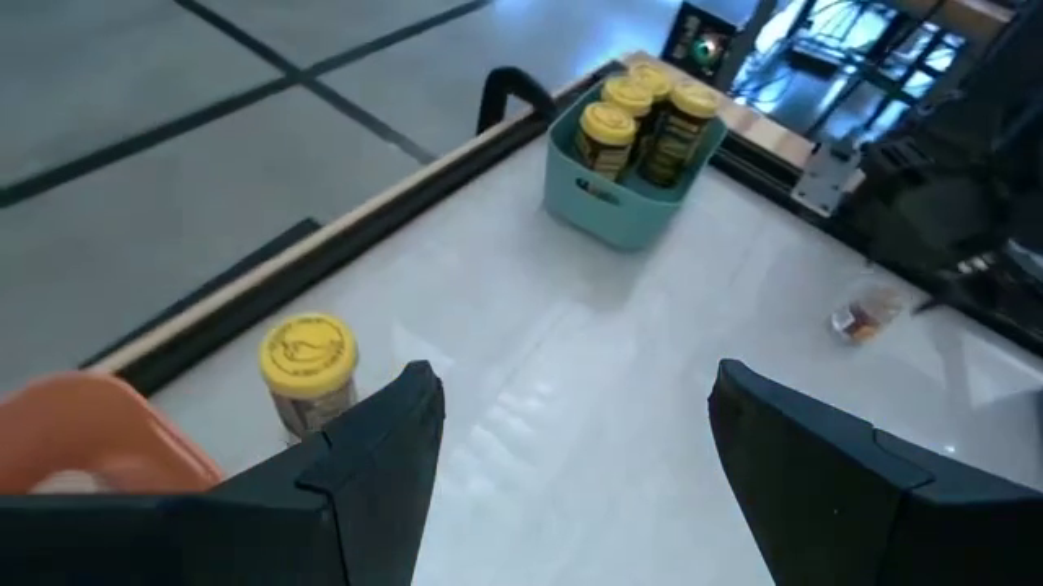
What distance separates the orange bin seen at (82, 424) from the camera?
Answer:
Around 11.5 inches
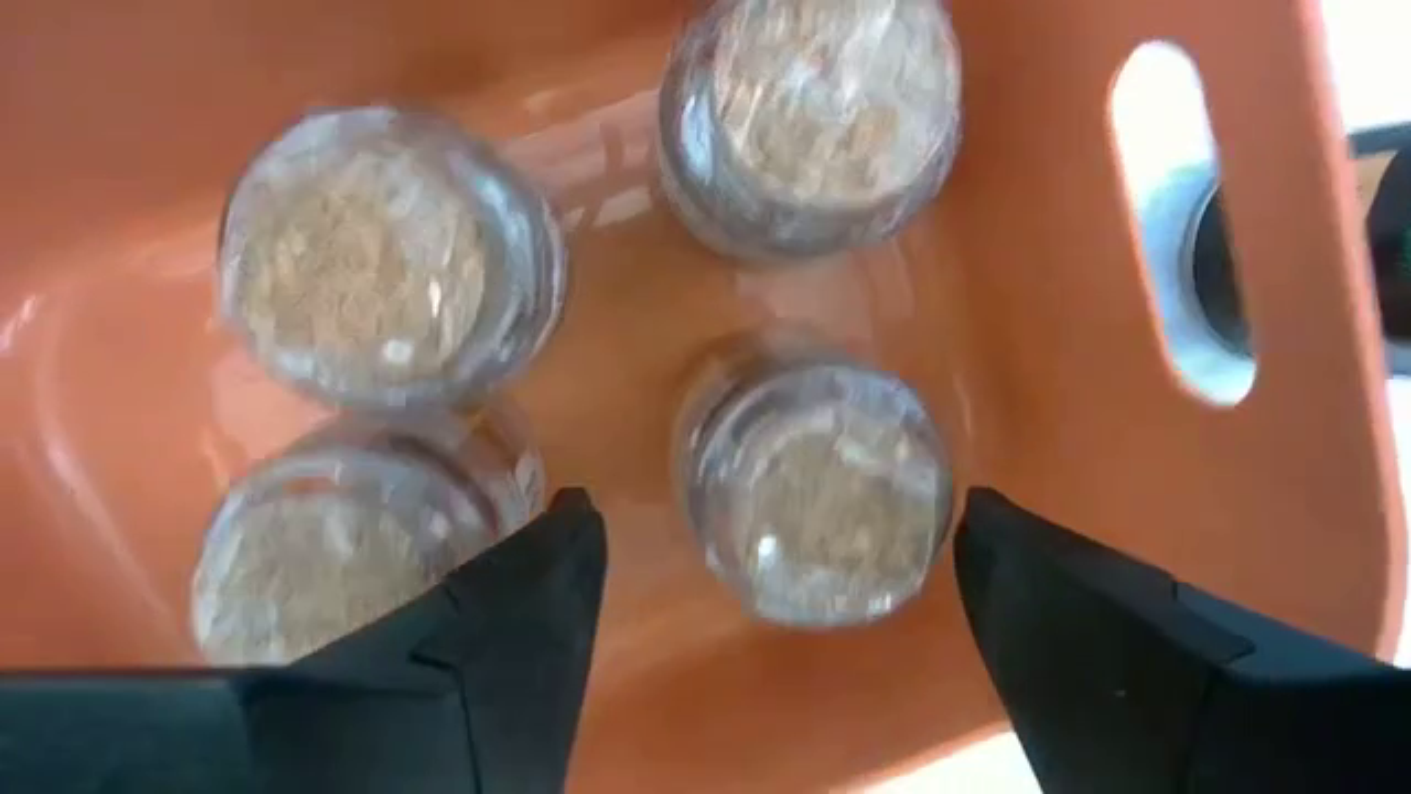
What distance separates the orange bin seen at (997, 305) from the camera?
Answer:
Around 5.4 inches
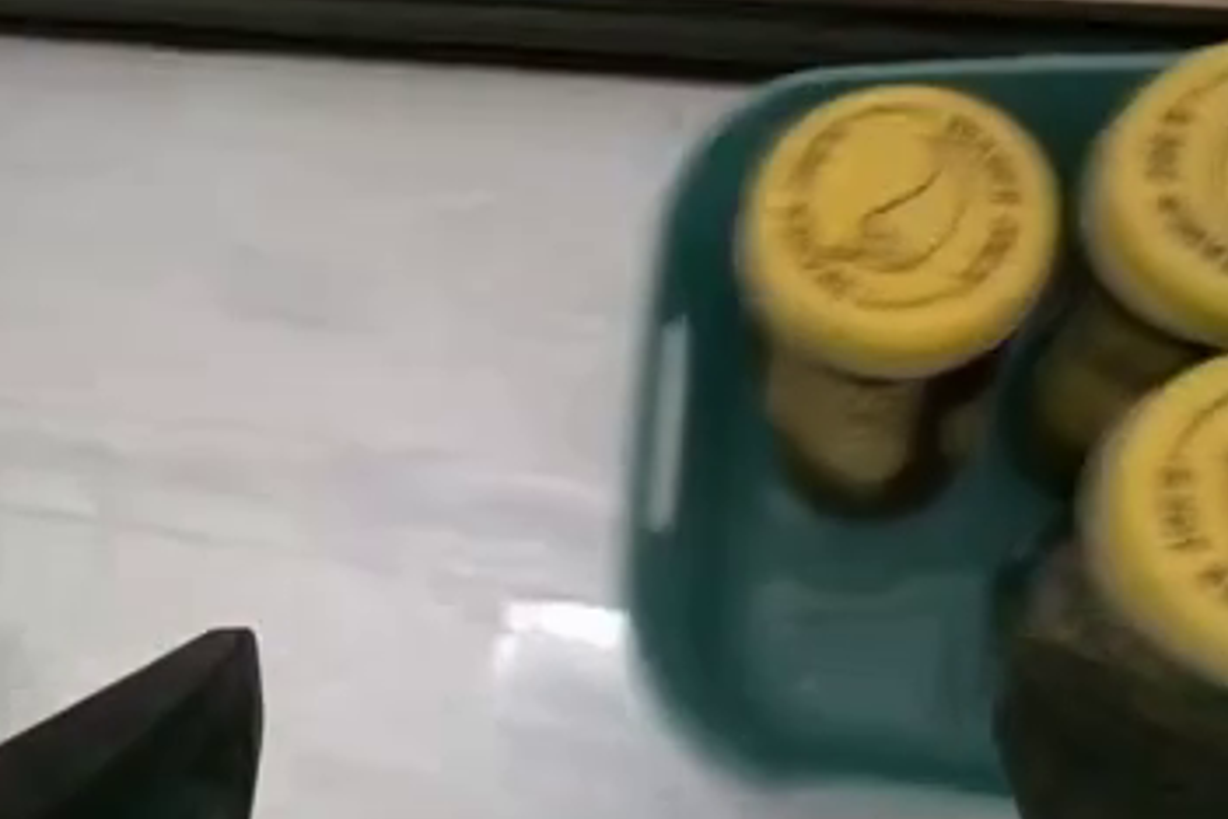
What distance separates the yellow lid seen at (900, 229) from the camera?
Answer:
Around 7.4 inches
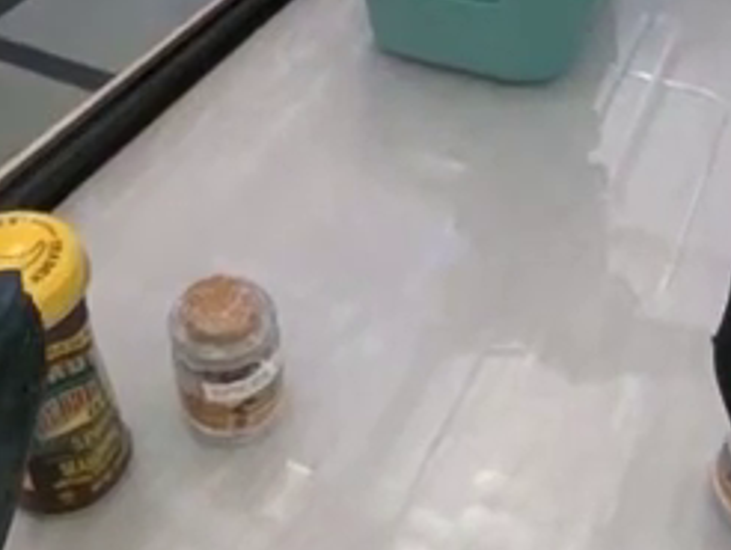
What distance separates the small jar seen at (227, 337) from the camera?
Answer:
Around 13.4 inches
